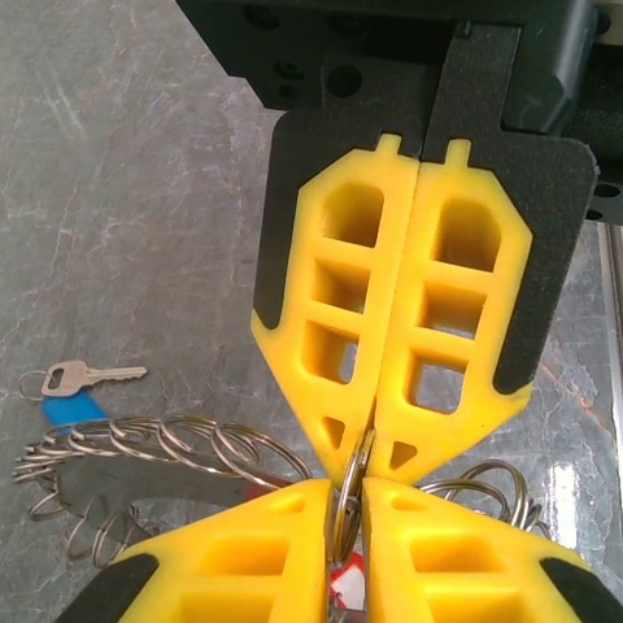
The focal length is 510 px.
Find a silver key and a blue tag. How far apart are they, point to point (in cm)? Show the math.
Silver key: pixel (68, 377), depth ≈ 27.8 cm
Blue tag: pixel (62, 412), depth ≈ 26.4 cm
Offset across the image ≈ 1.7 cm
Depth offset = 27.8 - 26.4 = 1.4 cm
Total distance = √(offset across the image² + depth offset²) = √(1.7² + 1.4²) = 2.2 cm
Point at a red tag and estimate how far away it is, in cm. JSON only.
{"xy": [344, 596], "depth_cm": 21.1}
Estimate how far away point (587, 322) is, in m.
0.31
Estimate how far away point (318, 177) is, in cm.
8.8
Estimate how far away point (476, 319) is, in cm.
9.4
